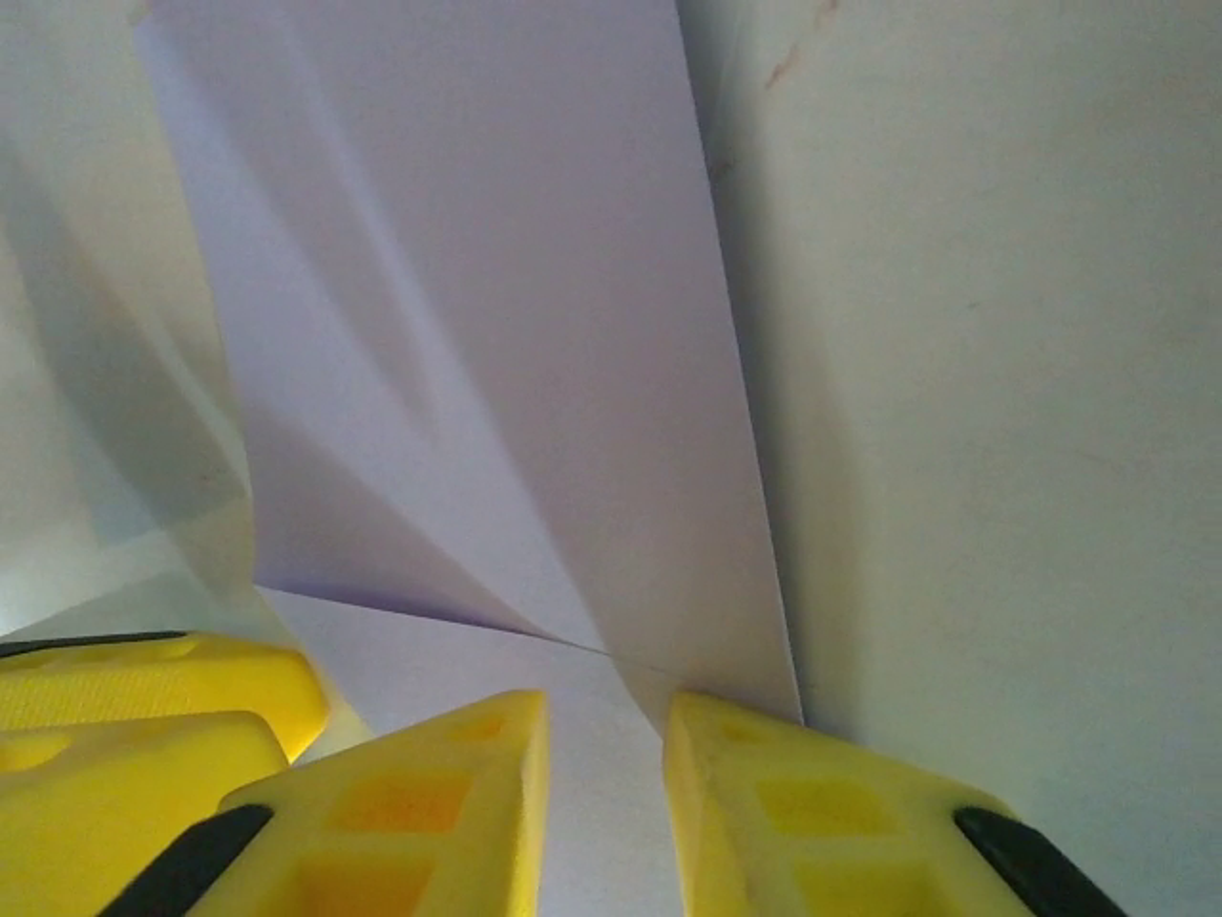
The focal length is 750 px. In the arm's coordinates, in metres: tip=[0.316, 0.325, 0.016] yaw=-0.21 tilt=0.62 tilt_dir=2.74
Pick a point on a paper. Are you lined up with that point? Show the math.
Paper: at (478, 363)
Where the gripper would land if lowered vertically: (632, 712)
Gap right in the image ~ -0.023 m
Gap up in the image ~ 0.043 m
Image right, in the arm's axes = (cos(yaw), sin(yaw)) = (cos(-0.21), sin(-0.21)) = (0.978, -0.208)
Image up, in the arm's axes = (-sin(yaw), cos(yaw)) = (0.208, 0.978)
Move = gap right * image right + gap up * image up = -0.023 * (0.978, -0.208) + 0.043 * (0.208, 0.978) = (-0.014, 0.047) m
Goal = tip + move = (0.316, 0.325) + (-0.014, 0.047) = (0.302, 0.372) m
Length of the move = sqrt((-0.014)**2 + 0.047**2) = 0.049 m
Lined up (within 0.02 m)? 0.049 >= 0.02, so no
